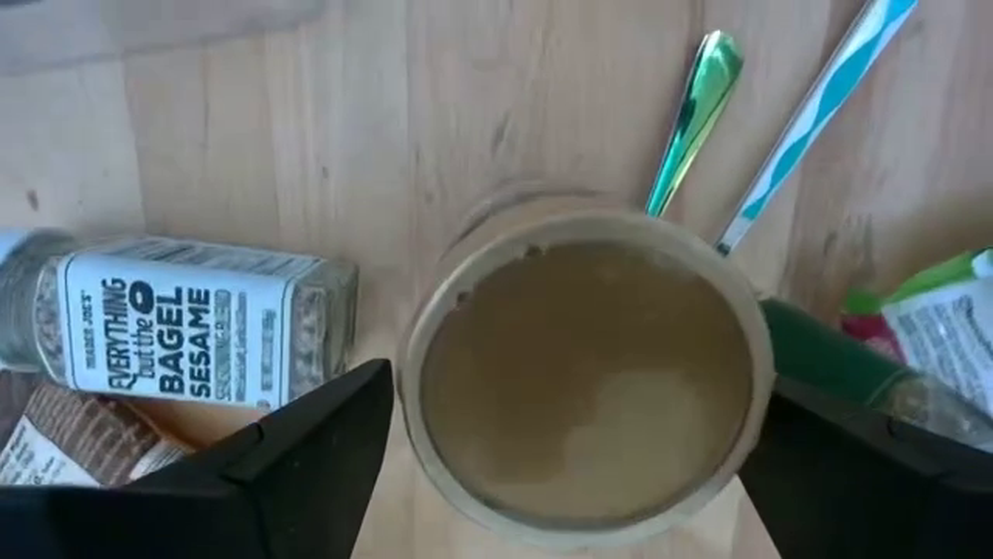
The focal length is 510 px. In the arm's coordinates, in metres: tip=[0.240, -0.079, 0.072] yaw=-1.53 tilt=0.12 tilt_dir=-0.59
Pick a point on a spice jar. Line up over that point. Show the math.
Spice jar: pixel (157, 317)
Where the gripper would land: (546, 372)
Offset right in the image ≈ -0.102 m
Offset up in the image ≈ 0.003 m
Image right, in the arm's axes = (cos(yaw), sin(yaw)) = (cos(-1.53), sin(-1.53)) = (0.041, -0.999)
Image up, in the arm's axes = (-sin(yaw), cos(yaw)) = (0.999, 0.041)
Move = offset right · image right + offset up · image up = -0.102 · (0.041, -0.999) + 0.003 · (0.999, 0.041) = (-0.001, 0.102) m
New position = tip + move = (0.240, -0.079) + (-0.001, 0.102) = (0.239, 0.023) m
Length of the move = √((-0.001)² + 0.102²) = 0.102 m
Lined up before moving (within 0.02 m)? 0.102 ≥ 0.02, so no
